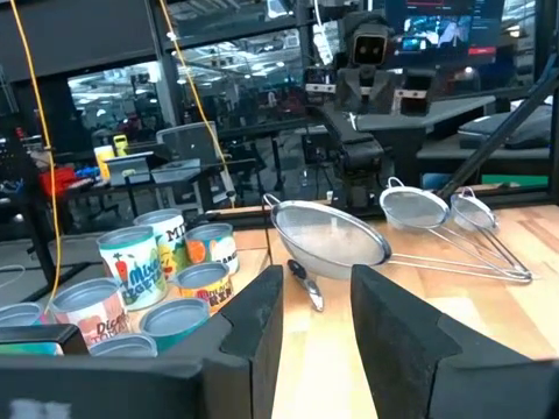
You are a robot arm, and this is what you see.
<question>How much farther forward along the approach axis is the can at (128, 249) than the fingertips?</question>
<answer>About 28.4 cm.</answer>
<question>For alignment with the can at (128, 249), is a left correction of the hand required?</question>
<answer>Yes.</answer>
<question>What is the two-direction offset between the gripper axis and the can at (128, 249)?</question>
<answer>Left 18.0 cm, down 12.6 cm.</answer>
